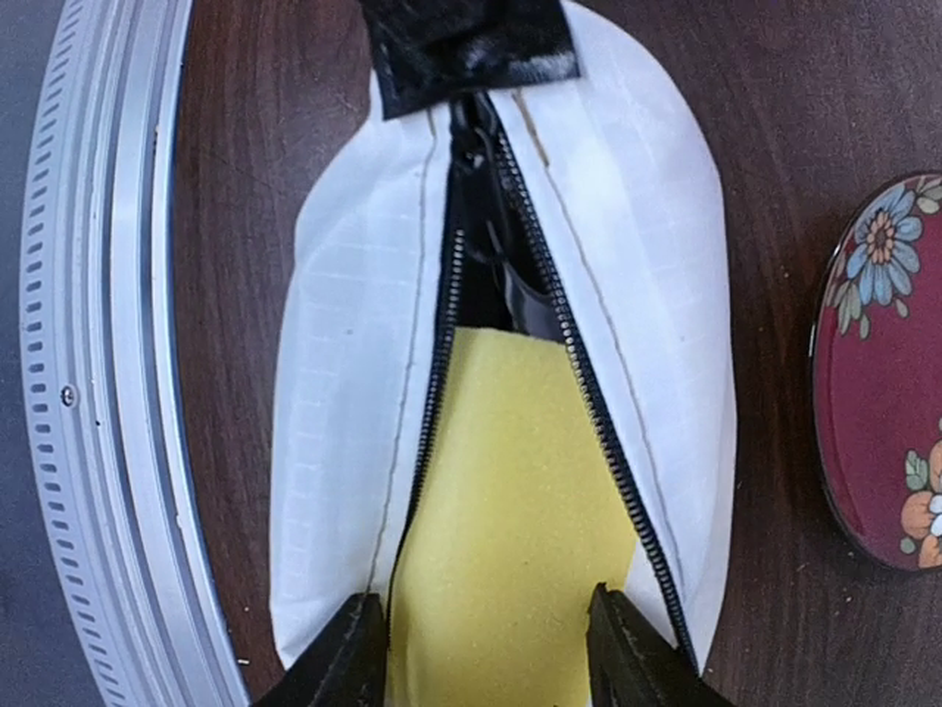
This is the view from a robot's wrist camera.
Q1. Is the gripper lined up with the white zip pouch seen at column 401, row 394 to within 1 inch?
A1. no

Q2. Determine whether the yellow sponge seen at column 521, row 526 is within 2.2 inches of the end-effector fingertips.
A2. yes

Q3. How far do you have to raise or lower the gripper, in its own frame, to point straight at the red plate seen at column 877, row 332? In inches, please.
A3. up by 1.4

Q4. Relative to the gripper, is the red plate seen at column 877, row 332 on the left?
A4. no

Q5. How far ahead of the fingertips, along the approach axis, is the red plate seen at column 877, row 332? In inches, please.
A5. 2.8

